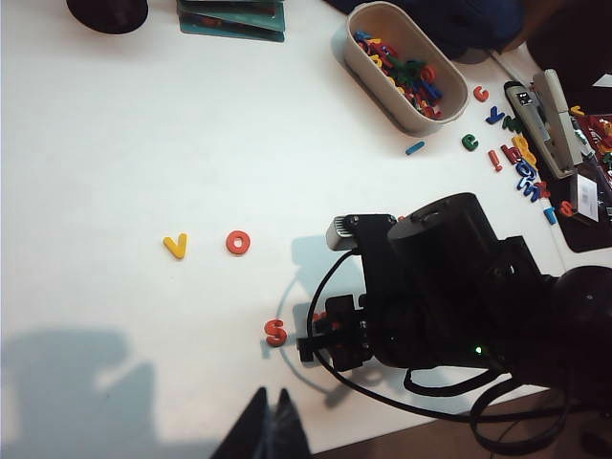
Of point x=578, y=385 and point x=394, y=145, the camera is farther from point x=394, y=145.
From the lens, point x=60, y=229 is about 39.4 cm away.
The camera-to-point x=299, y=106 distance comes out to 53.7 cm.
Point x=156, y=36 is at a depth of 50.0 cm.
